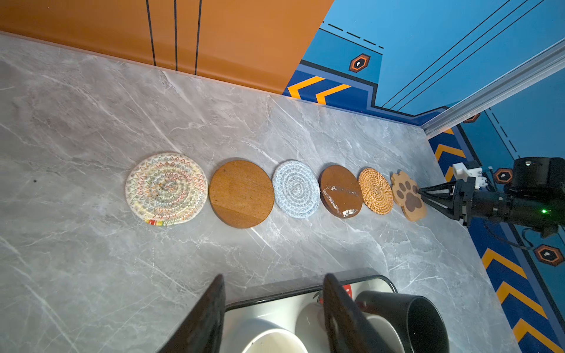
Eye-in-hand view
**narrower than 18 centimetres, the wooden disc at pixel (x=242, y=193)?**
yes

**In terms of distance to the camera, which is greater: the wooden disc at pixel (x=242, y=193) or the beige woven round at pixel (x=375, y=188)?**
the beige woven round

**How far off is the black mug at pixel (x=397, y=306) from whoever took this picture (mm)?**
282 millimetres

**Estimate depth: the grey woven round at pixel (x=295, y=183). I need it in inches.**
15.0 inches

